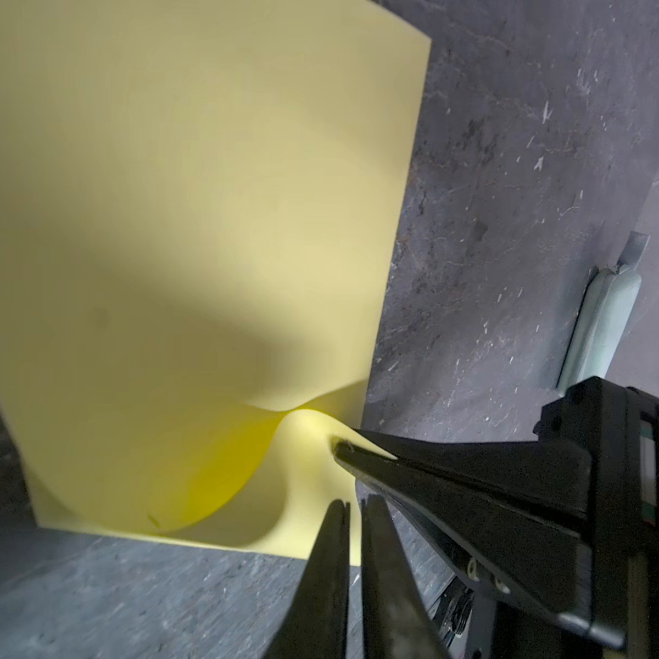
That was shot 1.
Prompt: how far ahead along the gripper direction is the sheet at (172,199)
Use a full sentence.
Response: For the fingertips to be even with the sheet at (172,199), the arm must advance 0.011 m.

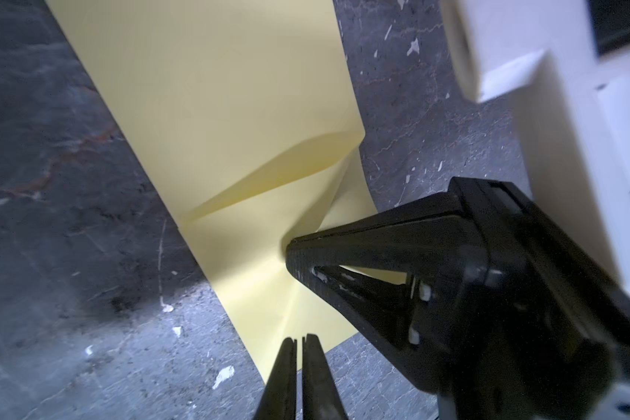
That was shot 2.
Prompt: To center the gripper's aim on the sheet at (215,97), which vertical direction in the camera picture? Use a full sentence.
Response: In my own camera frame, to point at the sheet at (215,97) I have to go up.

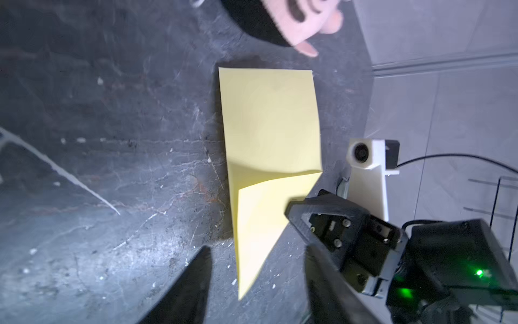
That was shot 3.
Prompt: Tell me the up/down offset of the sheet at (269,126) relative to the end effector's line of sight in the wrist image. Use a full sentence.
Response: Seen from the wrist camera, the sheet at (269,126) sits off the gripper axis vertically, at 0.036 m up.

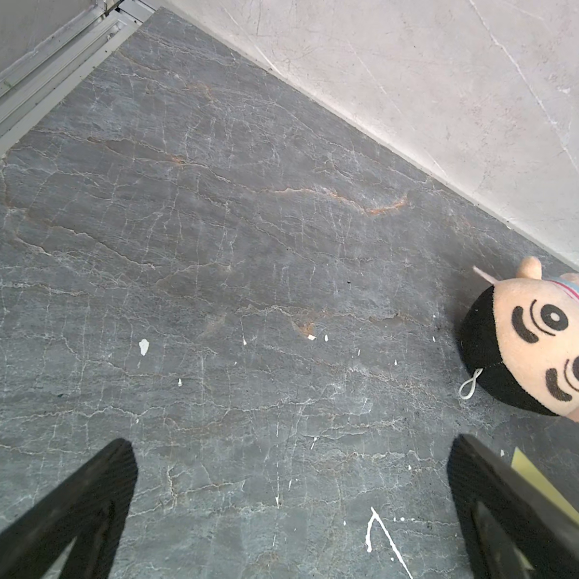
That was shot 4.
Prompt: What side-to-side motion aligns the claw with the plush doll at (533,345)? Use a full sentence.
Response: Measured left/right from the fingertips, the plush doll at (533,345) sits 0.204 m right.

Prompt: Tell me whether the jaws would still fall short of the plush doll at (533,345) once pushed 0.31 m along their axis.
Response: No

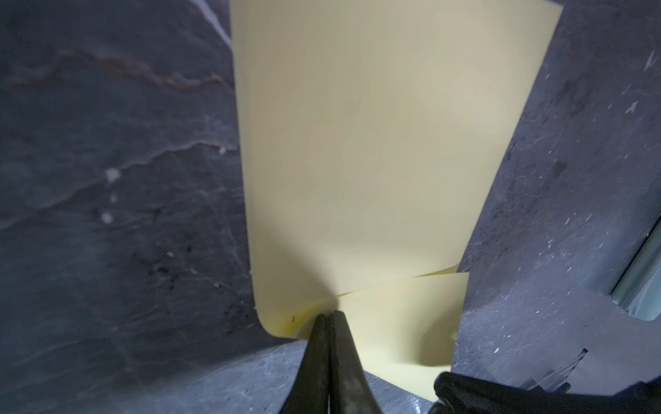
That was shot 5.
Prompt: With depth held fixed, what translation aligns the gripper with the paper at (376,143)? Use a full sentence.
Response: Pointing the fingers straight at the paper at (376,143) calls for a shift of 0.015 m right and 0.069 m up.

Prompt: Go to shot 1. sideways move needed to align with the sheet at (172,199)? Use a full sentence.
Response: Relative to the jaws, the side-to-side position of the sheet at (172,199) is 0.034 m left.

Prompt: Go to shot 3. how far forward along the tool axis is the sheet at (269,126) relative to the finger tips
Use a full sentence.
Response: Moving straight along its axis, the tool tip reaches the level of the sheet at (269,126) after 0.091 m.

